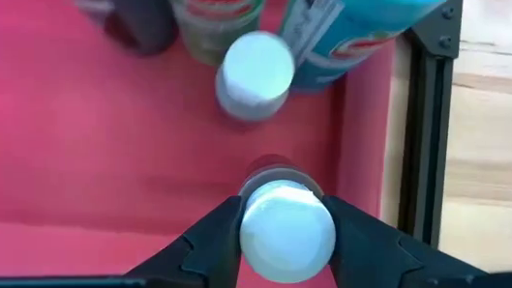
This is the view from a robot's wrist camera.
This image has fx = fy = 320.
Q1. 6 centimetres: is the white-capped bottle seen at x=284, y=227 wider than that?
A1. no

Q2. Tell me how far it is between the bottles seen at x=252, y=44 and the white-capped bottle seen at x=284, y=227. (Unit: centimetres) Leave out the unit.
A2. 7.0

